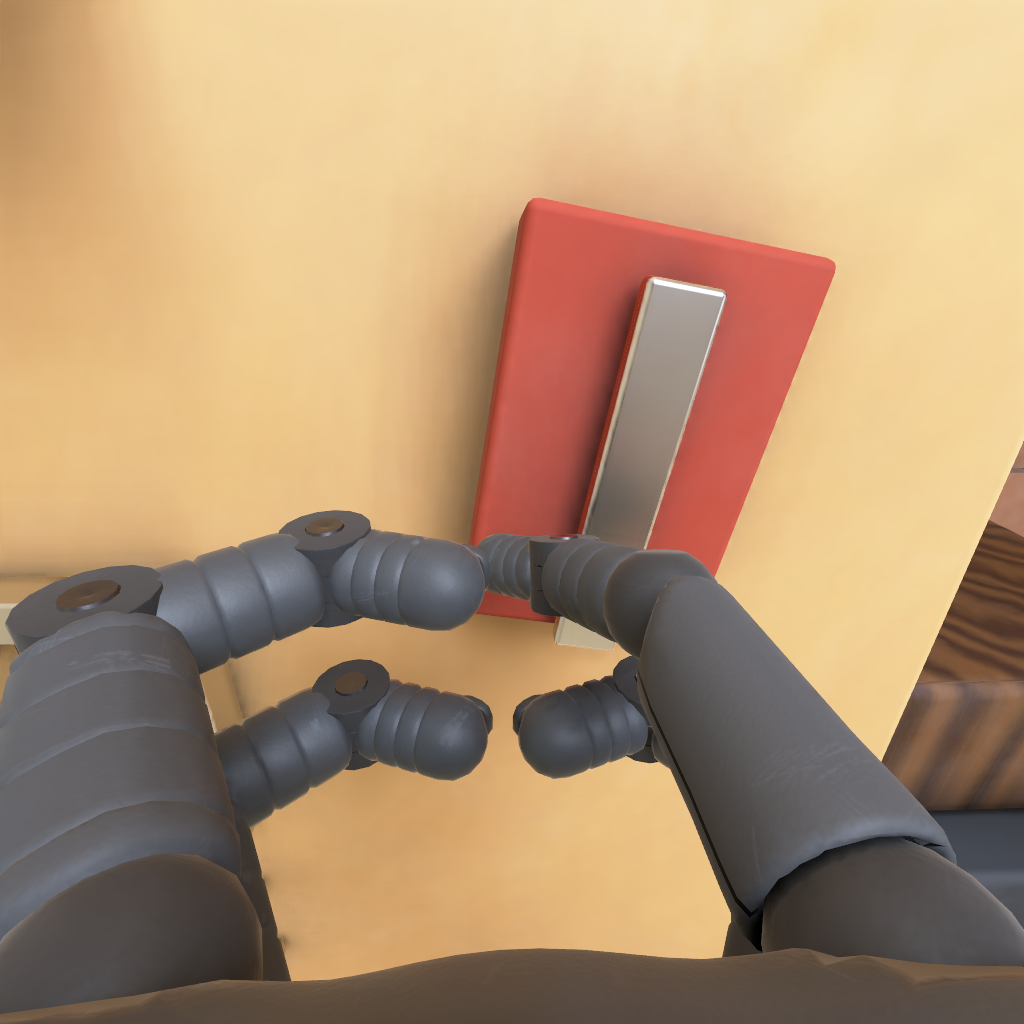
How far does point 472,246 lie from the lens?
0.153 m

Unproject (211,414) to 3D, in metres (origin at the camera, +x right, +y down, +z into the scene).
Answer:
(-0.101, -0.033, 0.171)

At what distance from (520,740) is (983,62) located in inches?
8.42

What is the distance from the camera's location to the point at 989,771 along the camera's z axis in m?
0.413

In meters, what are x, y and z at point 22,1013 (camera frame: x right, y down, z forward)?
(-0.029, 0.029, 0.030)

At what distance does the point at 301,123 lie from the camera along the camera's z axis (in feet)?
0.457

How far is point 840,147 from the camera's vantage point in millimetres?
146

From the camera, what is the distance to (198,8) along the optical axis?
0.422 feet

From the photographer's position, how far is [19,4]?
0.417 feet

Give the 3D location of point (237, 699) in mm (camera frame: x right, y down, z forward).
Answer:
(-119, 82, 222)

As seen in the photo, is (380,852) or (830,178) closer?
(830,178)

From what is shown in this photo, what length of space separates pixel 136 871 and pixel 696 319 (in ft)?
0.432

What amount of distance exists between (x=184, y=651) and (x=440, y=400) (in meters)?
0.120

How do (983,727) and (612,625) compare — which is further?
(983,727)

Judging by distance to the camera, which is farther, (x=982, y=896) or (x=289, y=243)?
(x=289, y=243)

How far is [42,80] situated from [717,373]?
19.3cm

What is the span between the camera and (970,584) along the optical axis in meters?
0.500

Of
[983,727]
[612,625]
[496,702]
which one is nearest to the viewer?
[612,625]

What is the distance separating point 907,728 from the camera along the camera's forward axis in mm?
389

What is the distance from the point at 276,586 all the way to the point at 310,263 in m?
0.115

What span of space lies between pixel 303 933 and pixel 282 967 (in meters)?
0.312

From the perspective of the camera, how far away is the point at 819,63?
0.138 m

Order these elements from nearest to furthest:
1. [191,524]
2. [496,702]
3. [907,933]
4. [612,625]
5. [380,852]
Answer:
[907,933], [612,625], [191,524], [496,702], [380,852]
